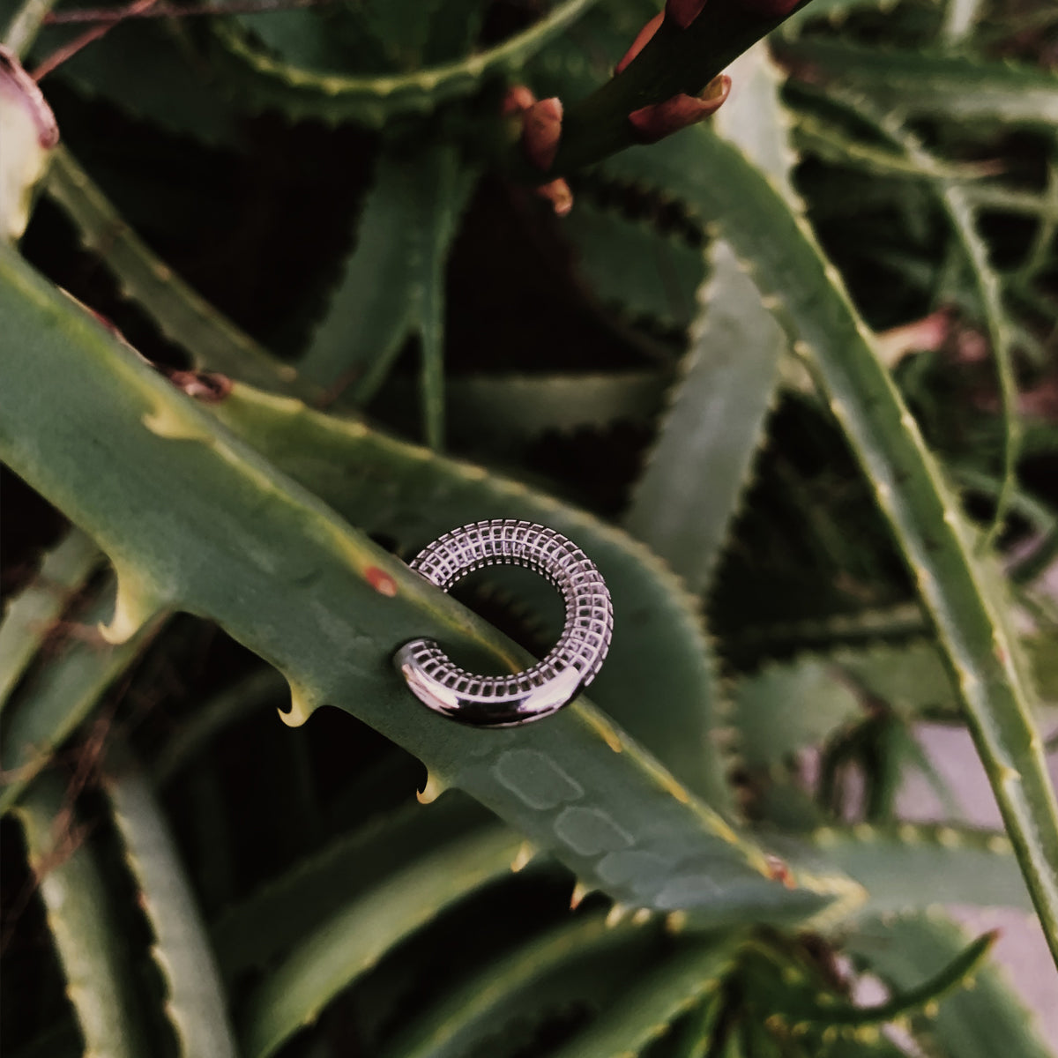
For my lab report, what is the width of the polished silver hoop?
about 2.3 cm
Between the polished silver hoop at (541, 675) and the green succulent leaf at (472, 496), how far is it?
about 5.9 cm
